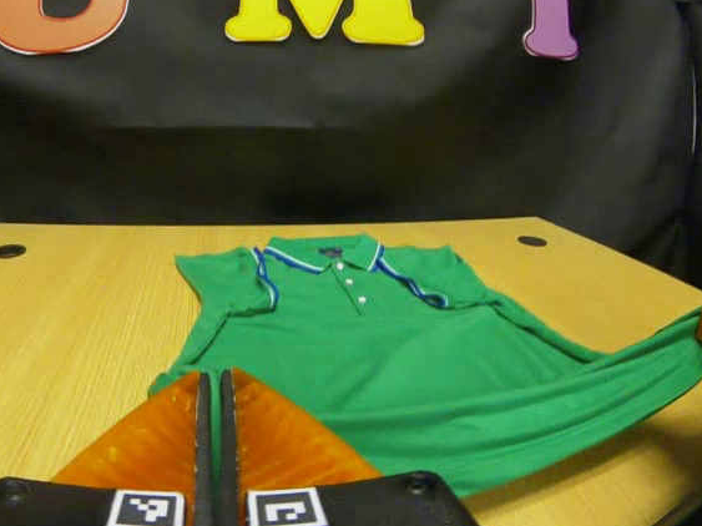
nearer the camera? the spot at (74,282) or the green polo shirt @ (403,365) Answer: green polo shirt @ (403,365)
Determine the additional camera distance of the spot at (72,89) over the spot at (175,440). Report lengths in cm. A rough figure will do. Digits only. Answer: 39
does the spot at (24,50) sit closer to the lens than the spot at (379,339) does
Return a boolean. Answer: False
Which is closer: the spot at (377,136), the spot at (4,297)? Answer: spot at (4,297)
